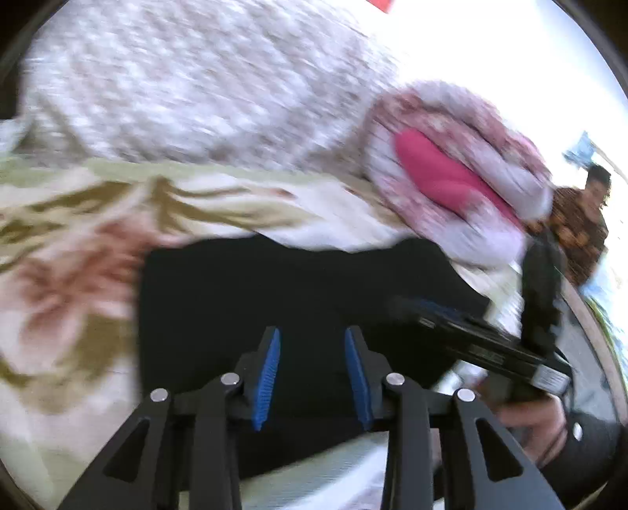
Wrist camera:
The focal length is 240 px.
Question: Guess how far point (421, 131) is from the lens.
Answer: Estimated at 17.8 in.

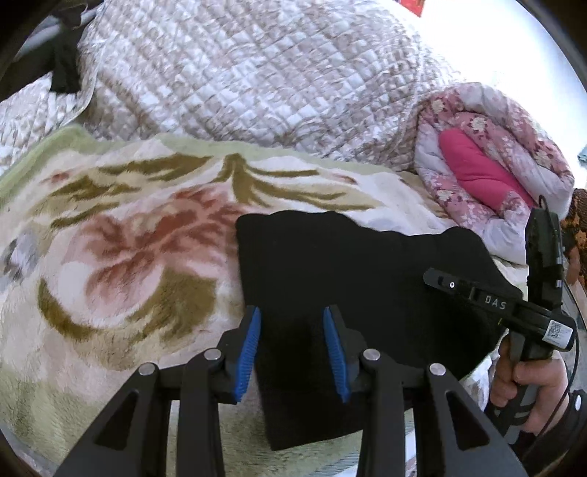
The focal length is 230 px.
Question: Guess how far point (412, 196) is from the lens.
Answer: Estimated at 15.3 in.

